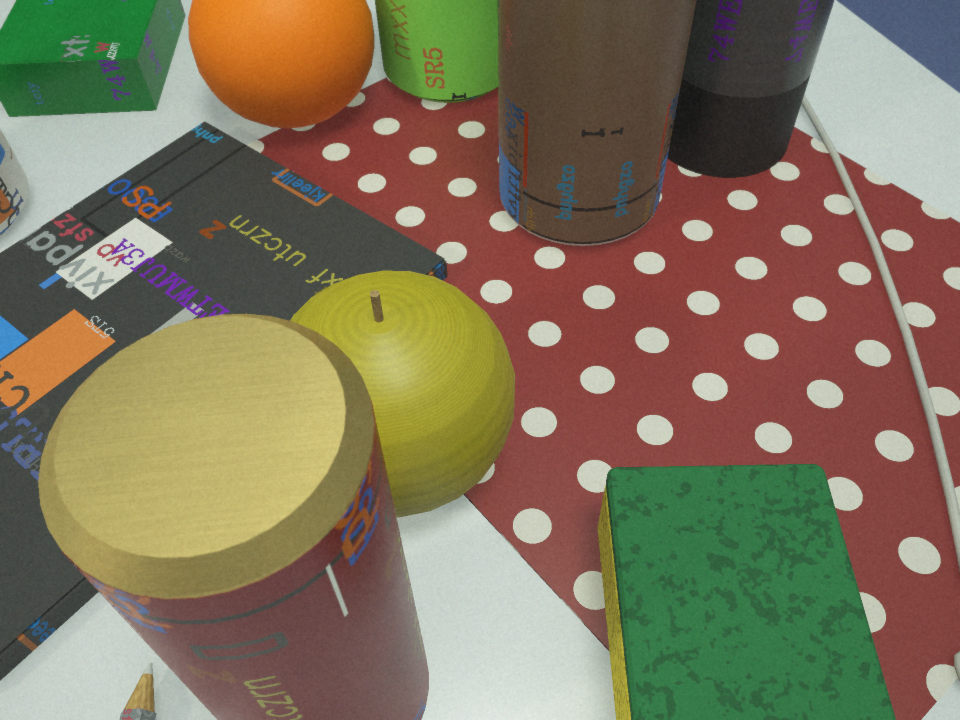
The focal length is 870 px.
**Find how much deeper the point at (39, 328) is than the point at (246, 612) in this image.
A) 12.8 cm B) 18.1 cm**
B) 18.1 cm

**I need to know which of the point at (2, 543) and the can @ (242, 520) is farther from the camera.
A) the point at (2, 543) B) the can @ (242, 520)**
A) the point at (2, 543)

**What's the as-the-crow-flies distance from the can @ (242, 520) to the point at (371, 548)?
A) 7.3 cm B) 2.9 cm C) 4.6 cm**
B) 2.9 cm

